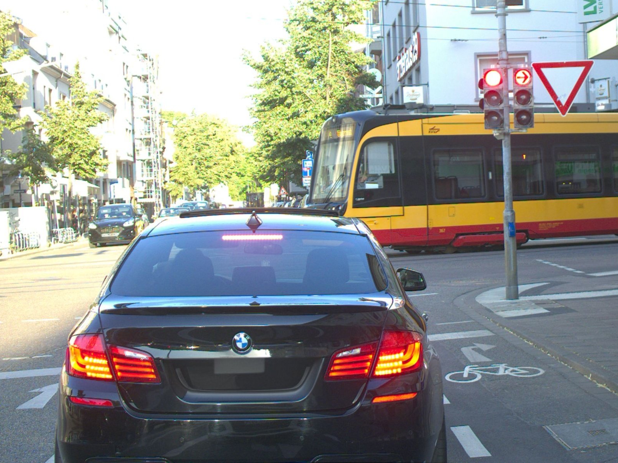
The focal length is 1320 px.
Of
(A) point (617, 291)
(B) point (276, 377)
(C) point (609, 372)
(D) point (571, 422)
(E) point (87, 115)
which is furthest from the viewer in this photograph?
(E) point (87, 115)

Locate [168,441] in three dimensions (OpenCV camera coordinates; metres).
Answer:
(-0.59, 0.87, 5.55)

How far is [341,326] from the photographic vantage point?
18.5 feet

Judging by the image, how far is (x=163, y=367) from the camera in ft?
18.4

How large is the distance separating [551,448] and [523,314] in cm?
794

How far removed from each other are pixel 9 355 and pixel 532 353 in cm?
525

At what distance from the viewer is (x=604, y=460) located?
7526 millimetres

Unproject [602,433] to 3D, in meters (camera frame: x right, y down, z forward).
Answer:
(1.84, 1.26, 8.27)

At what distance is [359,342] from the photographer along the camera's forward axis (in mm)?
5638

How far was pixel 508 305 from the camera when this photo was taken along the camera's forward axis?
1698cm

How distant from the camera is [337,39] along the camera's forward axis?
50.6 meters

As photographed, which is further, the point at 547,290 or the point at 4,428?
the point at 547,290

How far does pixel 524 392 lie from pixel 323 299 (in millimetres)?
4737

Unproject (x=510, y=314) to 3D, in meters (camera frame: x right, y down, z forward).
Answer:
(2.44, 1.00, 16.03)

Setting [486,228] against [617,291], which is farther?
[486,228]

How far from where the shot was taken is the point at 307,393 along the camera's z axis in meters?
5.53

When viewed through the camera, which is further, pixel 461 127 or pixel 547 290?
pixel 461 127

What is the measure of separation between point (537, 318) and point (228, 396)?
10216mm

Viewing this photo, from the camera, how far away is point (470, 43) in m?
46.6

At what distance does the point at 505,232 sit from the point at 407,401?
1032 inches

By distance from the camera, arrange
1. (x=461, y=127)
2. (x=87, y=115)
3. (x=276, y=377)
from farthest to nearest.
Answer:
(x=87, y=115) → (x=461, y=127) → (x=276, y=377)

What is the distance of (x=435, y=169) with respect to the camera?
100 ft

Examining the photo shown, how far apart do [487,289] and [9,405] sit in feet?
37.4
